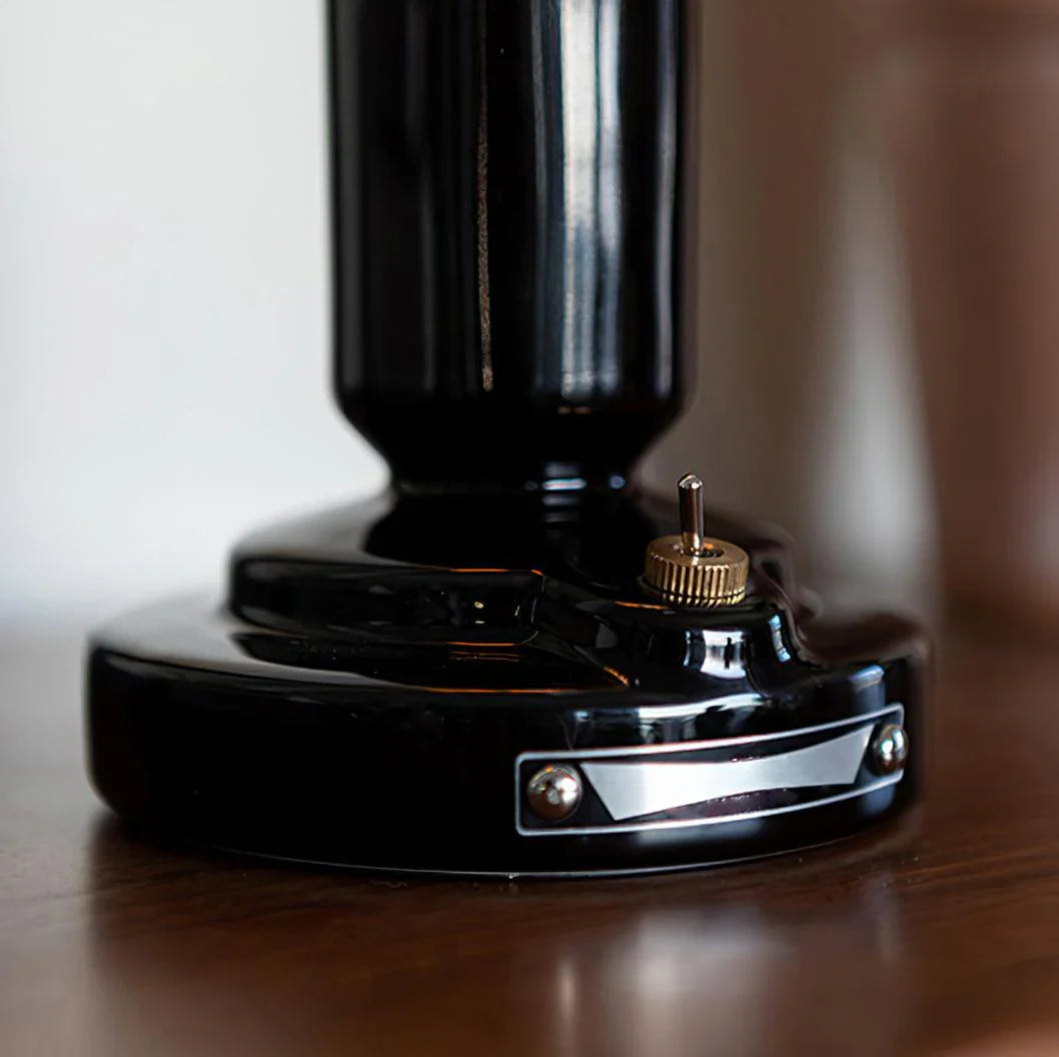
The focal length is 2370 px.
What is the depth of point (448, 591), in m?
0.433
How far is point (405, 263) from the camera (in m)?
0.460
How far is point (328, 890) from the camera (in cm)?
41.3
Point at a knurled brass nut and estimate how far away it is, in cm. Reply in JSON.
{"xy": [697, 572], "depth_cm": 42.5}
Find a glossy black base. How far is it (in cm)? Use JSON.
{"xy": [481, 692], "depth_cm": 40.9}
